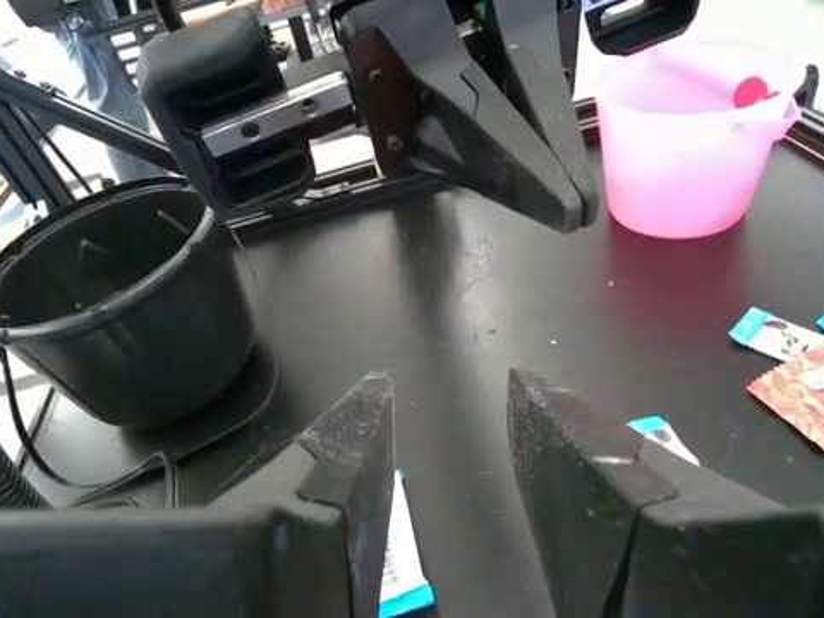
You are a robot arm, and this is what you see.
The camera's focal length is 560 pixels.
(1) Which way should someone move the pink cup so it appears centred left-to-right in the photo, with the camera unchanged?
Options: right | left
Solution: left
(2) Does forward motion of 20 inches put the gripper's fingertips on the far side of the point level with the pink cup?
Options: Yes | No
Solution: Yes
